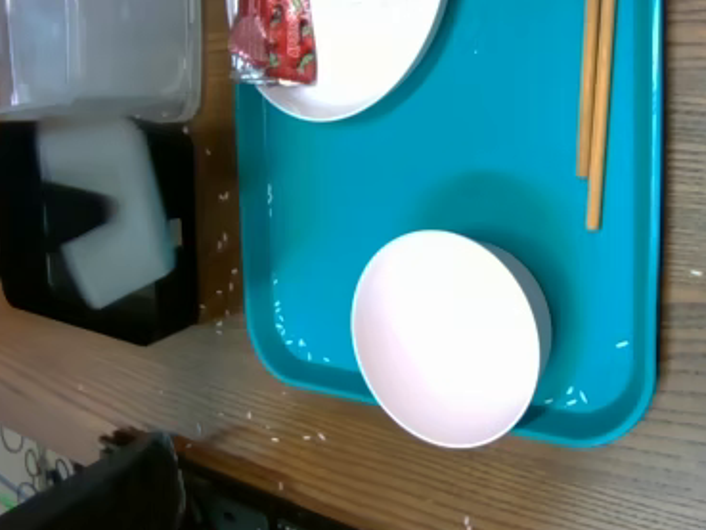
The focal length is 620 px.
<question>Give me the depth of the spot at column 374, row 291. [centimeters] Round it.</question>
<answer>37 cm</answer>
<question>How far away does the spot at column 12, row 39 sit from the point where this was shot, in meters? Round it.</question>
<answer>0.70 m</answer>
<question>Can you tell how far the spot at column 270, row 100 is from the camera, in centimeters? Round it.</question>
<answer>43 cm</answer>
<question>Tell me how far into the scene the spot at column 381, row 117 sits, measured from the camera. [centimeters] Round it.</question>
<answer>40 cm</answer>
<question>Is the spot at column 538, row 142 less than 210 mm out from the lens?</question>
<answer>no</answer>
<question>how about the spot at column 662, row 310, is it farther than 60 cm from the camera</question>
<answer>no</answer>
